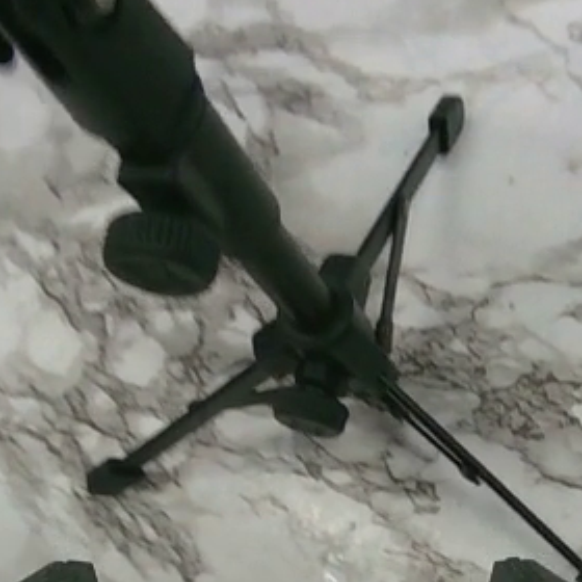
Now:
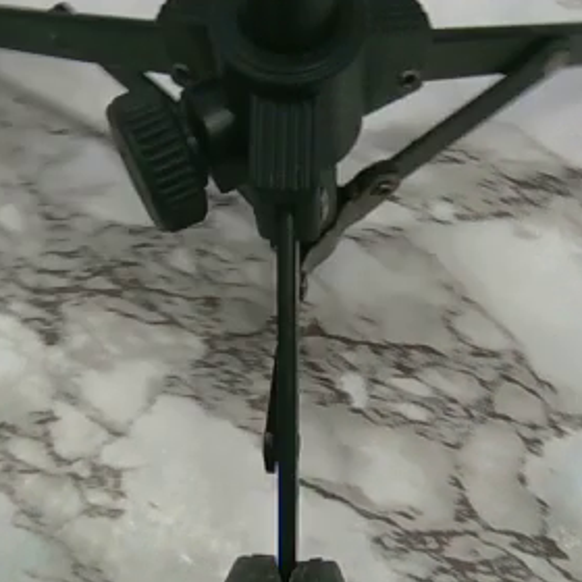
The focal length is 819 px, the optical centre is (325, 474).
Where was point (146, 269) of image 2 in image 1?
[436, 354]
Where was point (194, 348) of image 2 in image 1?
[473, 400]
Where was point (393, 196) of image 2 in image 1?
out of view
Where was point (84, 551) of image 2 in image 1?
[418, 535]
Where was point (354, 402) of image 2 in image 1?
out of view
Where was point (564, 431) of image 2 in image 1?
out of view
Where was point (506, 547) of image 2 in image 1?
out of view
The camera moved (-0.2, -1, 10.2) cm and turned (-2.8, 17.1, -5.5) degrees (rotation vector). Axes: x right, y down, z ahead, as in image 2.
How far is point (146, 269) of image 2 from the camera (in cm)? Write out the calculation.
Same point in image 1: (436, 354)
Lens distortion: small
Corrected for the turn = (436, 354) rotated by (2.8, -17.1, 5.5) degrees = (203, 312)
Parallax in x = 203 - 146 = 57 px
Pixels from centre = 203 - 325 = -122 px
Depth = (focal length · move right - pixels from centre · move ahead) / parallax = (819 · (-0.2) - (-122) · 10.2) / 57 = (-163.8 - (-1244.4)) / 57 = 1080.6 / 57 = 19.0 cm
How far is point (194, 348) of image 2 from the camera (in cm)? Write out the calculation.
Same point in image 1: (473, 400)
Lens distortion: small
Corrected for the turn = (473, 400) rotated by (2.8, -17.1, 5.5) degrees = (235, 363)
Parallax in x = 235 - 194 = 41 px
Pixels from centre = 235 - 325 = -90 px
Depth = (focal length · move right - pixels from centre · move ahead) / parallax = (819 · (-0.2) - (-90) · 10.2) / 41 = (-163.8 - (-918)) / 41 = 754.2 / 41 = 18.4 cm
